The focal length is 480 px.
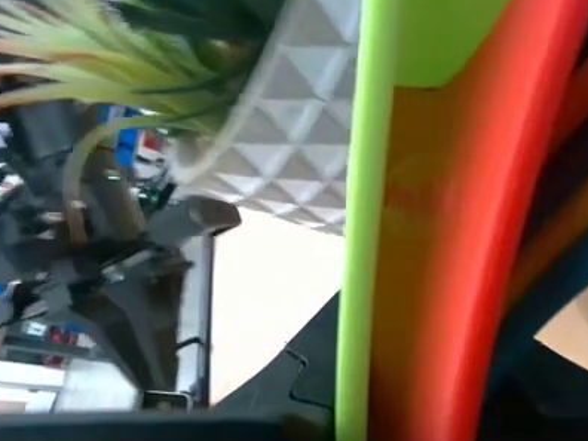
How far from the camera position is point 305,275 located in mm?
340

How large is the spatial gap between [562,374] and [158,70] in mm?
138

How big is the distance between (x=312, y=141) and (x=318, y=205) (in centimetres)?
3.0

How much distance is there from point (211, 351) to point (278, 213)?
1.014ft

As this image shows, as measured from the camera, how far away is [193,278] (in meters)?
0.559

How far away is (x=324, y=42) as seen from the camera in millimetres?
133

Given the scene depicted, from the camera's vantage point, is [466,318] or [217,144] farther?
[217,144]

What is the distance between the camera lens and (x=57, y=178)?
290 millimetres

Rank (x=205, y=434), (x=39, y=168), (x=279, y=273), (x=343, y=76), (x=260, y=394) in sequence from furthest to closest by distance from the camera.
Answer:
(x=279, y=273) > (x=39, y=168) > (x=343, y=76) > (x=260, y=394) > (x=205, y=434)

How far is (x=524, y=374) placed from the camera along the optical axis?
6.2 cm

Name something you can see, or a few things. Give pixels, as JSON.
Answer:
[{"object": "stacked flat handles", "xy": [434, 260]}]

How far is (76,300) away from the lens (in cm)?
30.8

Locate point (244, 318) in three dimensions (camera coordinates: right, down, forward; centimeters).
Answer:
(-4.0, 8.3, 41.4)

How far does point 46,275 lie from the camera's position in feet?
0.998

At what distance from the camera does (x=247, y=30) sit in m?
0.140

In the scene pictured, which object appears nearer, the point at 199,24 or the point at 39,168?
the point at 199,24

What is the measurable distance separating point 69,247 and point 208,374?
197 mm

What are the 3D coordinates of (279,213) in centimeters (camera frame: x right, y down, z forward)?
(-0.5, -0.3, 18.4)
